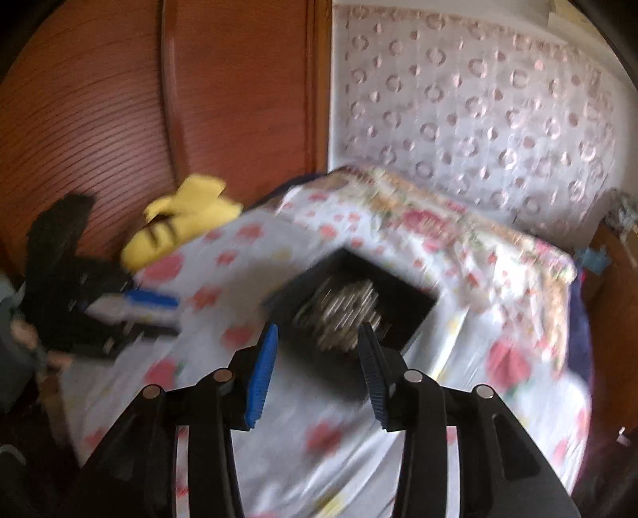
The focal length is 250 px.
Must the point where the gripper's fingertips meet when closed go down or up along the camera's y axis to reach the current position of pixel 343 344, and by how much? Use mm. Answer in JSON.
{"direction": "down", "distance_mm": 35}

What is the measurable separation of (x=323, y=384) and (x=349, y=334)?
2.14 inches

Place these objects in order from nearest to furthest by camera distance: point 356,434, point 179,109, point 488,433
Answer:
point 488,433, point 356,434, point 179,109

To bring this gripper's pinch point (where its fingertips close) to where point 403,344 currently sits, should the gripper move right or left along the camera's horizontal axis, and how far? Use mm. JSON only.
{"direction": "right", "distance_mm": 74}

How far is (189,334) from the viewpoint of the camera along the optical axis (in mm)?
257

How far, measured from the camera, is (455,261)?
2.479ft

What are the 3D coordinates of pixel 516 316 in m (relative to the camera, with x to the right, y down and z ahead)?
(0.611, 0.148, 0.560)

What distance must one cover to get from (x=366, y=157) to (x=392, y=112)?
502 mm

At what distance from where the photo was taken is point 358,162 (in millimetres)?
2080

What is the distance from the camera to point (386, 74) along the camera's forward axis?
1428mm

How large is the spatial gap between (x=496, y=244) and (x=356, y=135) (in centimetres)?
159.0

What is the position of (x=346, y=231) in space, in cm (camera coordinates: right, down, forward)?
(10.4, -13.5, 88.1)

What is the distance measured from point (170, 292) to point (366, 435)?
30.5cm

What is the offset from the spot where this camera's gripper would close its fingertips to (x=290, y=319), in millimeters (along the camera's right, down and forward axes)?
(-31, 21, 145)

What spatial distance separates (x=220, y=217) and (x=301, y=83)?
31.76 inches

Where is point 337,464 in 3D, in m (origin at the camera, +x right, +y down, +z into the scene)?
(0.017, 0.166, 0.159)

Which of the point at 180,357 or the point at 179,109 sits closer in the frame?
the point at 180,357

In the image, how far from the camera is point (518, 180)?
1270 mm

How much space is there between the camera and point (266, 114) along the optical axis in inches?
34.90

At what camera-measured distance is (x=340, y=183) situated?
44.95 inches

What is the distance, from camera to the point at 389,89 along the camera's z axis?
1.502 metres

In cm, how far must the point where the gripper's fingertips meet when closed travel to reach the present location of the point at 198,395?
7.5

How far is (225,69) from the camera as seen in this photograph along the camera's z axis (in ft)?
2.038

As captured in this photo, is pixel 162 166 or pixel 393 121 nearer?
pixel 162 166

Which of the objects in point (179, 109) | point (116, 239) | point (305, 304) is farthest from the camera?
point (116, 239)

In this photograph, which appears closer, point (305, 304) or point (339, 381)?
point (339, 381)

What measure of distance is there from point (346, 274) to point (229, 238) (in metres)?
0.222
